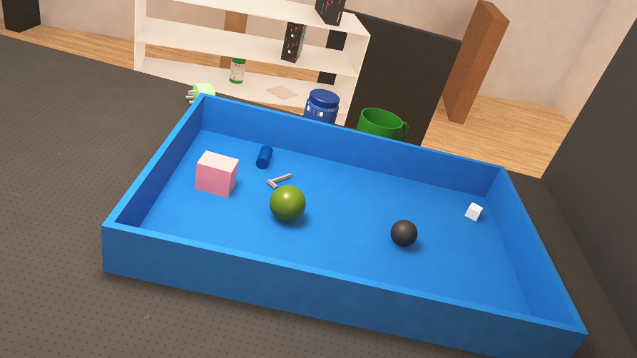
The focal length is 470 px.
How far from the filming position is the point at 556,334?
1.890 ft

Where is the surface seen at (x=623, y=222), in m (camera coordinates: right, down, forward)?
(0.507, 0.073, 0.774)

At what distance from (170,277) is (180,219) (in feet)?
0.413

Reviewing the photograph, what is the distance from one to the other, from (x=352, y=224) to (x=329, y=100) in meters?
0.282

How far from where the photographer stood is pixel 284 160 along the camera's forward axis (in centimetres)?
88.0

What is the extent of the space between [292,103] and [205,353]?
1.518 meters

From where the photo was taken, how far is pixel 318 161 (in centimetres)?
90.4

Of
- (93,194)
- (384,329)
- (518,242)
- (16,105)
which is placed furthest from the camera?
(16,105)

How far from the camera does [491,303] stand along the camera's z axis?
686mm

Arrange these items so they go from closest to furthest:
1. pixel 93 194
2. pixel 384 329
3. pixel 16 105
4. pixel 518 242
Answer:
pixel 384 329
pixel 93 194
pixel 518 242
pixel 16 105

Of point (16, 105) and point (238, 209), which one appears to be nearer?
point (238, 209)

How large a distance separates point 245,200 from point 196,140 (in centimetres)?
18.9

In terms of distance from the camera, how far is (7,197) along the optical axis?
0.641 meters

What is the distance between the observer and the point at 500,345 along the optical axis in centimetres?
59.5

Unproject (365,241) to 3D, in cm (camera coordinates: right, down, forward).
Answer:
(7.4, 9.9, 73.7)

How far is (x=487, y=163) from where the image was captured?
0.903 meters

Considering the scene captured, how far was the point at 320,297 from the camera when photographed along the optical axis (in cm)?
57.1

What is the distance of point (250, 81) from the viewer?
202.6cm

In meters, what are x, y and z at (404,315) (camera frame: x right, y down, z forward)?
(0.106, 0.170, 0.578)

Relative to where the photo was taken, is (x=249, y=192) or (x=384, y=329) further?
(x=249, y=192)

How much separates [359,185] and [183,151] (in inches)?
12.66

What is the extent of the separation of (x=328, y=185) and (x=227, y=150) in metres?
0.199
